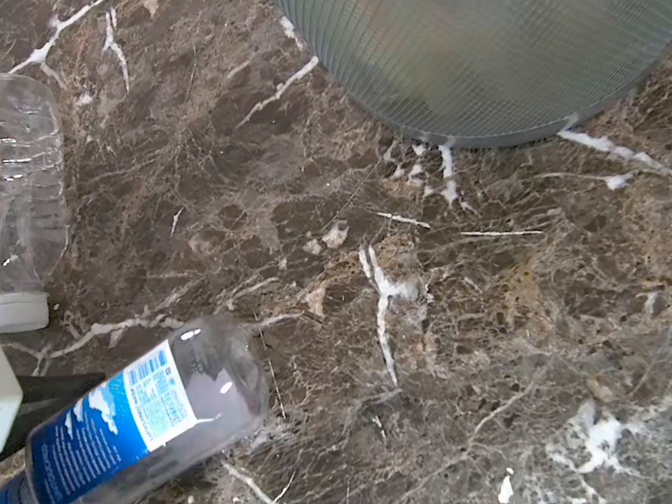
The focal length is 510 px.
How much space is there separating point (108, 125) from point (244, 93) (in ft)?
0.35

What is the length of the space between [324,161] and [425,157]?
0.194 ft

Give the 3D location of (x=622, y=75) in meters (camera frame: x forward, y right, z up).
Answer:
(0.217, 0.125, 0.071)

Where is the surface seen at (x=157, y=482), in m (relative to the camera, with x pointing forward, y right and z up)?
(0.257, -0.088, -0.108)

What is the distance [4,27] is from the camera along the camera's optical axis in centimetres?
43.1

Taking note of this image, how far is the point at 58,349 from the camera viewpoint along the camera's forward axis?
340 millimetres

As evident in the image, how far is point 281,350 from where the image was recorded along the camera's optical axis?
284 millimetres

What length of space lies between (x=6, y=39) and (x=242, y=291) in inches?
12.03

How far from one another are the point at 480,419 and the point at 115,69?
329 millimetres

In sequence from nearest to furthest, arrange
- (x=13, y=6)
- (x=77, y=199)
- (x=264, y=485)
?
(x=264, y=485)
(x=77, y=199)
(x=13, y=6)

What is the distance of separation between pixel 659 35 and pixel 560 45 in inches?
2.28

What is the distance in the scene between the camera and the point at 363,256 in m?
0.28

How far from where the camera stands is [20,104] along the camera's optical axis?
343 millimetres

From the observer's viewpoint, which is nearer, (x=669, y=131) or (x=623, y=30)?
(x=623, y=30)

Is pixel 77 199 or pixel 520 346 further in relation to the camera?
pixel 77 199

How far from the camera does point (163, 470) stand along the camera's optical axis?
0.25 meters

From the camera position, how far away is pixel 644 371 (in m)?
0.22

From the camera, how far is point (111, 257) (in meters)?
0.34

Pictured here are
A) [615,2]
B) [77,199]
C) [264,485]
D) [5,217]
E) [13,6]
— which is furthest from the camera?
[13,6]

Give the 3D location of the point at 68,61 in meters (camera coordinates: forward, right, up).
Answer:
(0.395, -0.200, 0.133)

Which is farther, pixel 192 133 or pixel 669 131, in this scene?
pixel 192 133

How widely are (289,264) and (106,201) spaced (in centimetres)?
14.6

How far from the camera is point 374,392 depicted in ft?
0.85
